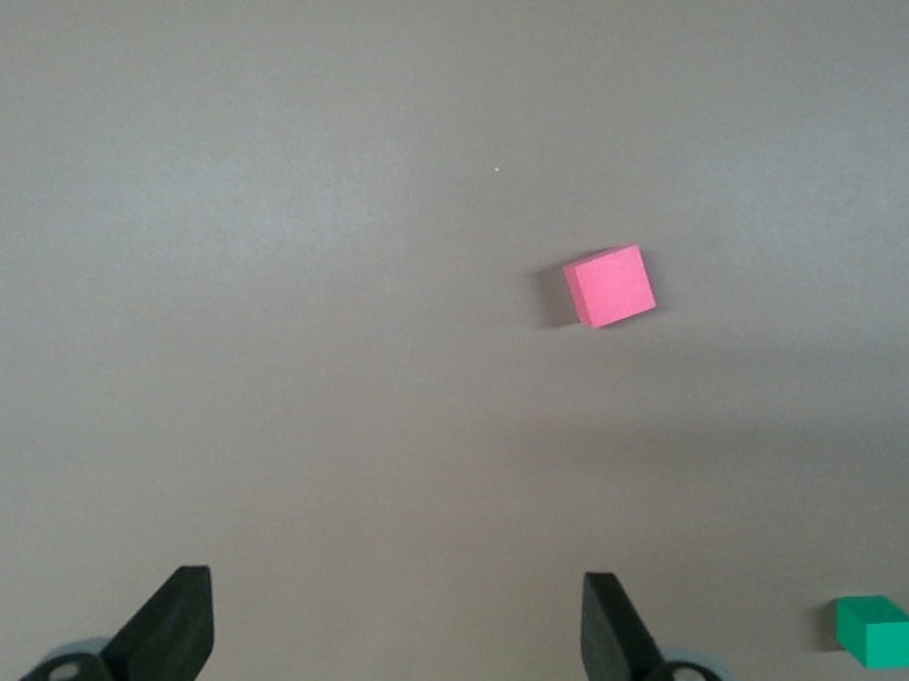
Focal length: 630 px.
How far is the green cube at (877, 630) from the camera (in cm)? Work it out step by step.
Actual span ≈ 7.0 cm
Edges: (877, 597), (877, 668)
Apparent span = 668 - 597 = 71 px
Distance from the camera = focal length · actual span / apparent span = 630 · 7.0 / 71 = 62.1 cm
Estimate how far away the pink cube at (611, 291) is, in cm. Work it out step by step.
Actual span ≈ 6.2 cm
Edges: (599, 254), (621, 319)
Apparent span = √((621 - 599)² + (319 - 254)²) = 69 px
Distance from the camera = focal length · actual span / apparent span = 630 · 6.2 / 69 = 56.6 cm
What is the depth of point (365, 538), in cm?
67.4
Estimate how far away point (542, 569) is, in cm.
67.3
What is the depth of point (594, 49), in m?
0.589
